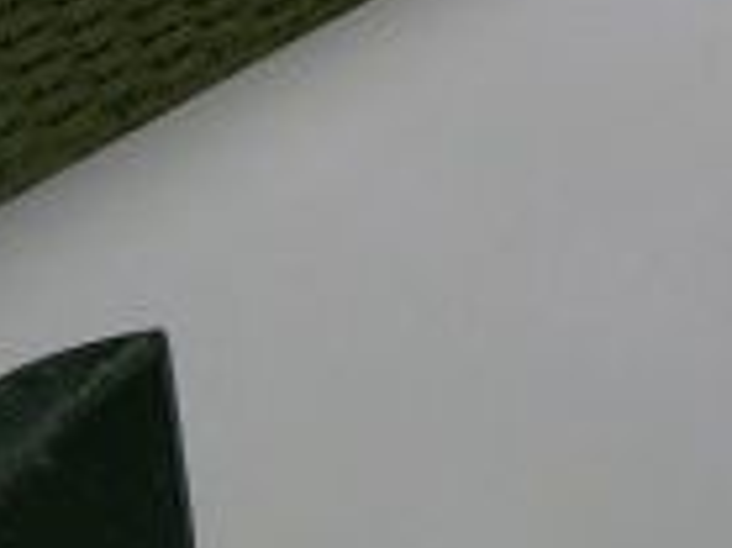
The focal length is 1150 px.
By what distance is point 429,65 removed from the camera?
47.0cm

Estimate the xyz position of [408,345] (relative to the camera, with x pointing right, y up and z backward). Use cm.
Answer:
(1.3, -2.1, -33.9)

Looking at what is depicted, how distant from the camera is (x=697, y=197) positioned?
1.164 feet

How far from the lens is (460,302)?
34.7 cm

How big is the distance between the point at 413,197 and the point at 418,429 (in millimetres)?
112

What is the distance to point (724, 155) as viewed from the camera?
1.205 feet

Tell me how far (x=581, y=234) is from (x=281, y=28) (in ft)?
0.68

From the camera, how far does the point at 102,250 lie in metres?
0.43

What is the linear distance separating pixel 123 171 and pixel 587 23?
190 millimetres

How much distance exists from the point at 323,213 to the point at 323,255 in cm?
2.5

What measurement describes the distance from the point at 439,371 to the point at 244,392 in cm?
5.8

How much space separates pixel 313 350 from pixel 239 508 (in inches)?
2.34

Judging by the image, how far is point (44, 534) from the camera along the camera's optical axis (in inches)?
3.10

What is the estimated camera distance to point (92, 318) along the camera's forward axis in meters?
0.40

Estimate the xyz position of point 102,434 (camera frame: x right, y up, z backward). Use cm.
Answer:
(-1.8, -1.1, -8.5)

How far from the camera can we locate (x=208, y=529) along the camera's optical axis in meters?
0.30

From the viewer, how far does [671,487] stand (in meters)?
0.27

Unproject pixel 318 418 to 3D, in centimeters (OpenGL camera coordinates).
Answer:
(-1.2, -4.0, -32.7)
